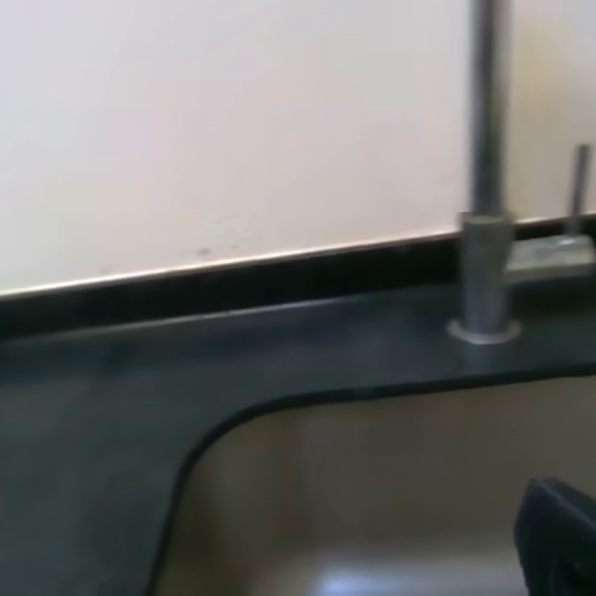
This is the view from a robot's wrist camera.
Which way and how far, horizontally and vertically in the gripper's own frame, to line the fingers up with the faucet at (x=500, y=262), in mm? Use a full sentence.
In the gripper's frame, pointing the fingers straight at the faucet at (x=500, y=262) calls for a shift of 164 millimeters to the right and 75 millimeters down.
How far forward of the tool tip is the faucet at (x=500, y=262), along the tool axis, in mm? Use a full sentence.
Along the gripper's pointing direction, the faucet at (x=500, y=262) lies ahead of the fingertips by 275 millimeters.
